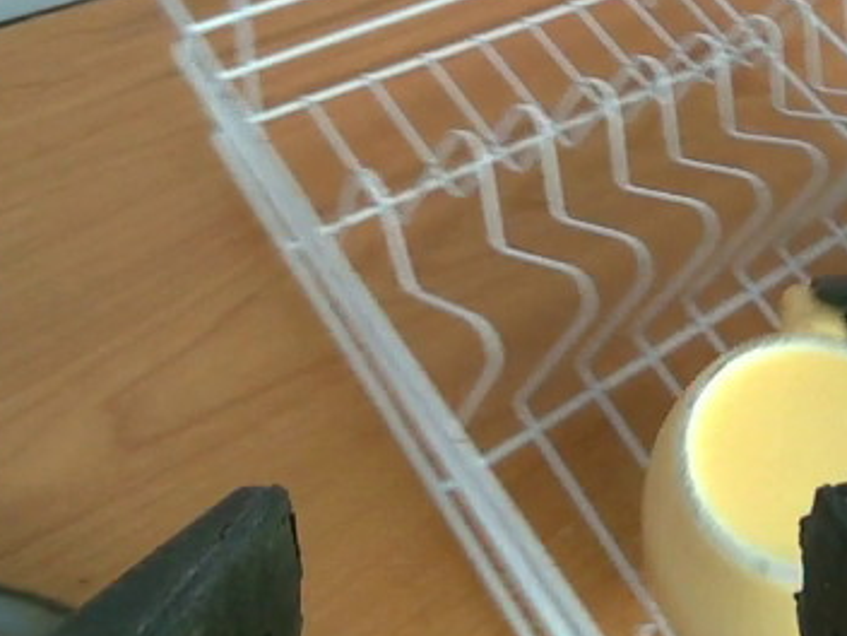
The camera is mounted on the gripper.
For someone looking through this camera's viewfinder, is the pale yellow handled mug on their right or left?
A. left B. right
Answer: B
If the pale yellow handled mug were slid sideways to the farther side edge of the photo, which edge would it reach, right or left?
A. left B. right
Answer: A
